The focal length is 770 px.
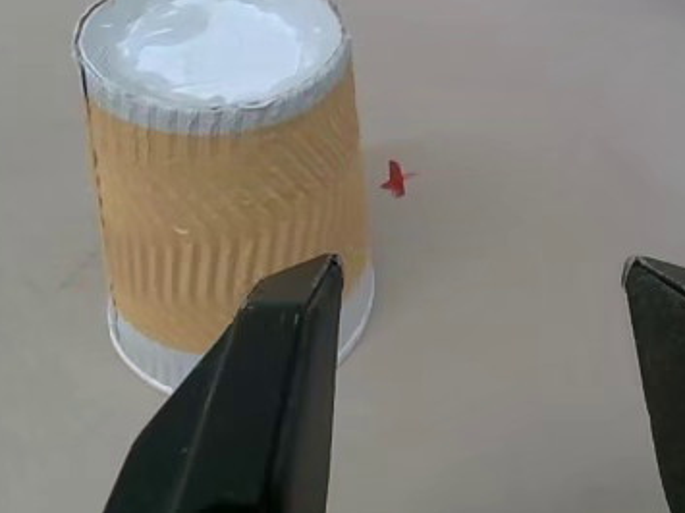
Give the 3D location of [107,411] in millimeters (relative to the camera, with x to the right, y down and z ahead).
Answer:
(-57, 38, 194)

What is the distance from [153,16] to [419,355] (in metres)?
0.11

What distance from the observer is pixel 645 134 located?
266 millimetres

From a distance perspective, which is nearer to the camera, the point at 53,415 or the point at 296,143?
the point at 296,143

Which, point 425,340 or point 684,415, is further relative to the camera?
point 425,340

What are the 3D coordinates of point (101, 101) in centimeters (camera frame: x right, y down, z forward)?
(-4.5, -3.0, 14.9)

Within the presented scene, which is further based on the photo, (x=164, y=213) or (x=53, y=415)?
(x=53, y=415)

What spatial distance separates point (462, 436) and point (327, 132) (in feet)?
0.27

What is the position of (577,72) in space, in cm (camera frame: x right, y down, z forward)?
(9.1, -7.1, 28.6)

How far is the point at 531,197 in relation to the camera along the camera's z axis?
0.24 m

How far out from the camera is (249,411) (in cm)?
6.8

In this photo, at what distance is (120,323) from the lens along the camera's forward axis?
0.647 ft

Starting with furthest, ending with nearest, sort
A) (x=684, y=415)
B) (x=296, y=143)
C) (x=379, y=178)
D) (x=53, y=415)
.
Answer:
(x=379, y=178)
(x=53, y=415)
(x=296, y=143)
(x=684, y=415)

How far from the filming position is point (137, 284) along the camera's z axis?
17.4cm

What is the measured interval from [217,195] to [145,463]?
9.1 cm

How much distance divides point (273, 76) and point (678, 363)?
95 millimetres

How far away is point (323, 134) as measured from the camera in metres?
0.16

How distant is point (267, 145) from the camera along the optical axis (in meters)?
0.15

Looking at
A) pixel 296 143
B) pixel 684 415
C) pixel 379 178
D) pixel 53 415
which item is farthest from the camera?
pixel 379 178

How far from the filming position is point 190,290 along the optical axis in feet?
0.56

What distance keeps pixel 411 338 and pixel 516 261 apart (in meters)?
0.04

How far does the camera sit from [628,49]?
0.30 metres
